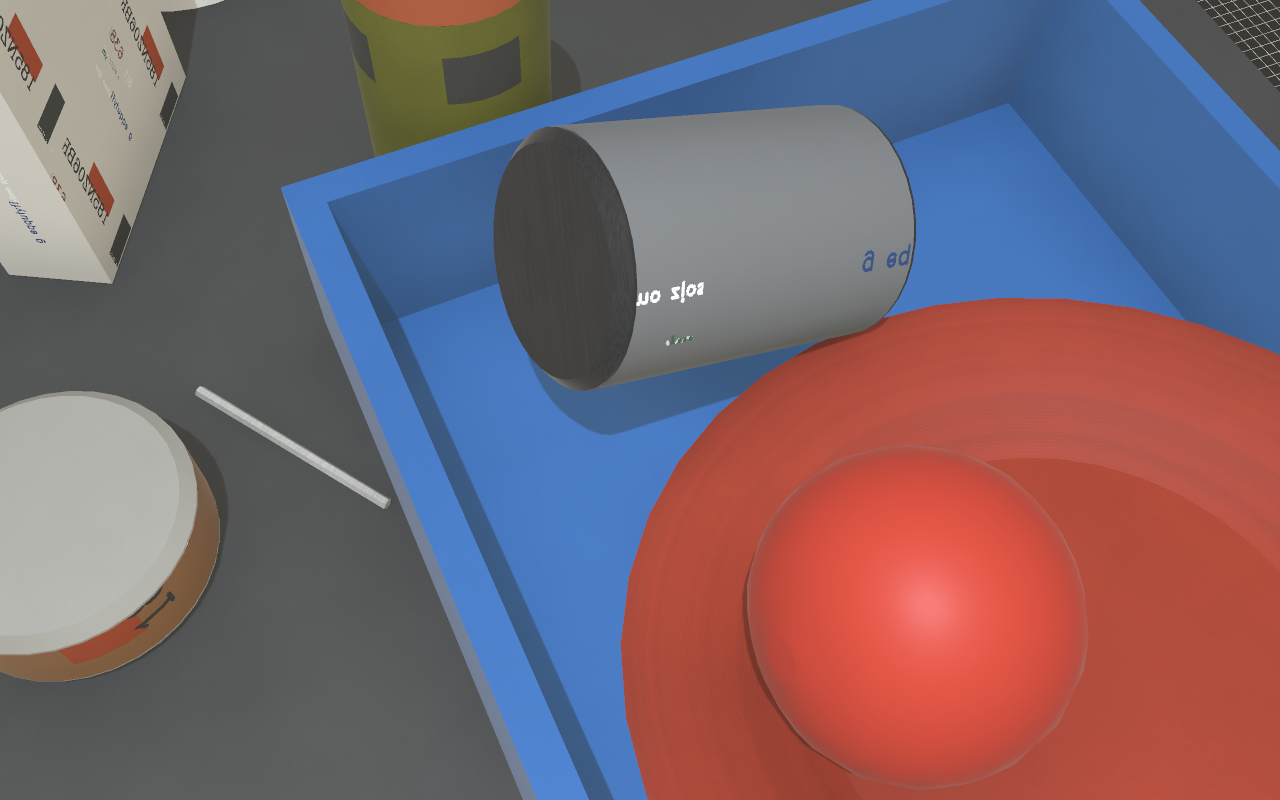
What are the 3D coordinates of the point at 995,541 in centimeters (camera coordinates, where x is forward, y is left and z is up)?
(26.4, -7.9, -3.1)

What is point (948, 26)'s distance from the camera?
1.408ft

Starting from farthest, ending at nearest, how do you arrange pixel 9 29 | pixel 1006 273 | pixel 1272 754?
pixel 1006 273 → pixel 9 29 → pixel 1272 754

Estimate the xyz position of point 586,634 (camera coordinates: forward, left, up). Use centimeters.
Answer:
(37.3, 1.7, -7.3)

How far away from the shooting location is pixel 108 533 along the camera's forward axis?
0.348 m

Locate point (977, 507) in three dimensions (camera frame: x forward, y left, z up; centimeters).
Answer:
(26.9, -7.6, -2.4)

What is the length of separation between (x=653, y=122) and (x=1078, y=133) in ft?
0.689

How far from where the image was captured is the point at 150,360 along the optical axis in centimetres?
41.7

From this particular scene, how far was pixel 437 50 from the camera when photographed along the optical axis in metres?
0.351

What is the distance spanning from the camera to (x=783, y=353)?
427 mm

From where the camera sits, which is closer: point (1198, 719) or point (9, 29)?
point (1198, 719)

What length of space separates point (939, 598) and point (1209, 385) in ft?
0.546

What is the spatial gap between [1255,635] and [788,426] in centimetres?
14.4

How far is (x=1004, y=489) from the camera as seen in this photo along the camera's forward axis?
10.94 inches

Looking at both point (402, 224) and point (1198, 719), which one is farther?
point (402, 224)

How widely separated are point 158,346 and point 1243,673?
1.180 ft

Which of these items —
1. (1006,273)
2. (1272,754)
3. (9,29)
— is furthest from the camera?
(1006,273)

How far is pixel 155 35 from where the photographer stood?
449mm

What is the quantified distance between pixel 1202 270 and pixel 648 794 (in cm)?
27.7

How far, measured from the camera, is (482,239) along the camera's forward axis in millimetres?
410

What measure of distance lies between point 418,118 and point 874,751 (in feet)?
0.771

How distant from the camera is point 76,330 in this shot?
42.1cm
